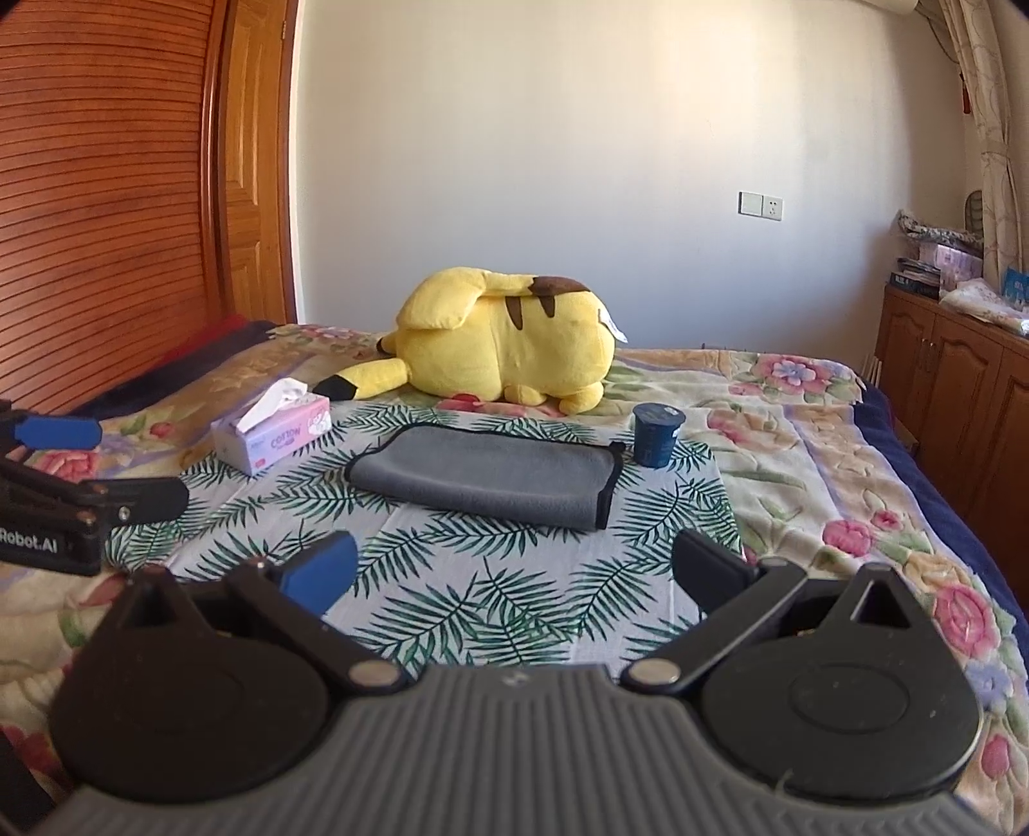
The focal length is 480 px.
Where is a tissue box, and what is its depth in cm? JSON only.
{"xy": [251, 451], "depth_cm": 51.6}
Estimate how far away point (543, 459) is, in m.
0.581
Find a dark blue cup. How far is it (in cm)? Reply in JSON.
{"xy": [659, 422], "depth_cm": 56.6}
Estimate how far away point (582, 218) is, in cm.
161.3
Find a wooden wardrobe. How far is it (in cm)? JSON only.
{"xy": [162, 128], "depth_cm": 64.4}
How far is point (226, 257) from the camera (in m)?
0.927
